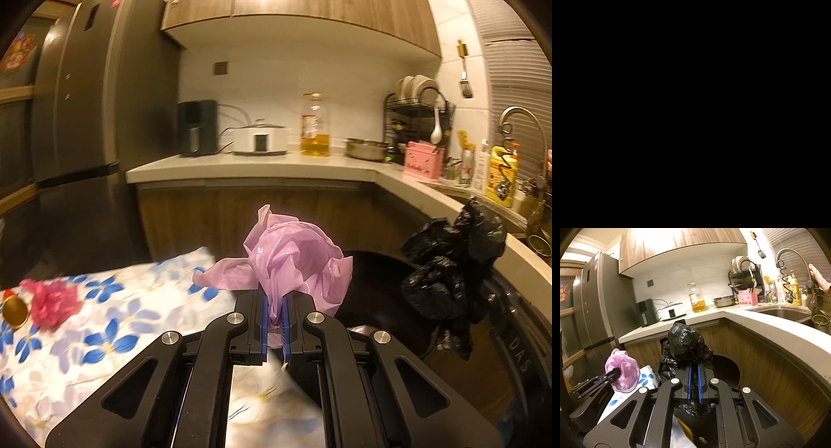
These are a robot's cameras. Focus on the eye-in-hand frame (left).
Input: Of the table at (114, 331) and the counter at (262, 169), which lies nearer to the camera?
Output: The table.
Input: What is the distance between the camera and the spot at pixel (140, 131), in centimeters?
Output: 74.7cm.
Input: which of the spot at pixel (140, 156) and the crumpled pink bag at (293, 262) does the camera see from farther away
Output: The spot at pixel (140, 156).
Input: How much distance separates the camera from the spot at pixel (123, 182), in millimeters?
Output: 682mm.
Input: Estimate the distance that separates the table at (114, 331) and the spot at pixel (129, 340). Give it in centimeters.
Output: 3.8cm.
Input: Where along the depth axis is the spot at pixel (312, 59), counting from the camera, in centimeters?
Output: 99.1cm.
